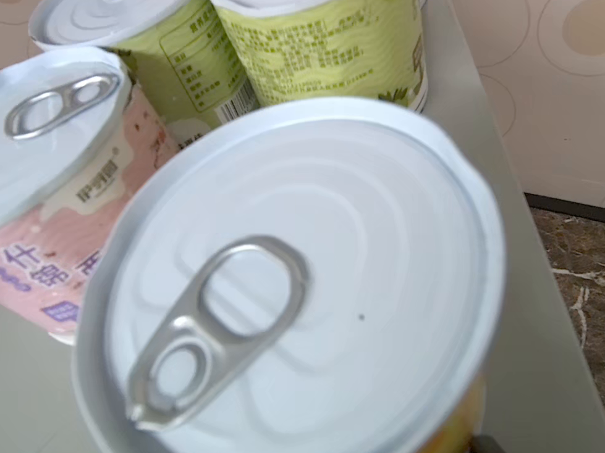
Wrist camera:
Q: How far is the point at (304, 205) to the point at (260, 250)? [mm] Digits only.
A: 11
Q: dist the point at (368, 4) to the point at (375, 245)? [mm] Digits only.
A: 91
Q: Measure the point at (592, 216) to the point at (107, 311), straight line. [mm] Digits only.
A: 592
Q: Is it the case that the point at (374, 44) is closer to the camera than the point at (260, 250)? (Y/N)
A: N
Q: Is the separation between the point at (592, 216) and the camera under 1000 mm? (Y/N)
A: Y
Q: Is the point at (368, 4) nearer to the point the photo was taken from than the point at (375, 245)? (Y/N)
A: N
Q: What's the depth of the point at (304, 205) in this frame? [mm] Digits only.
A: 78
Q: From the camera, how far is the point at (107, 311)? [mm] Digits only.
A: 80
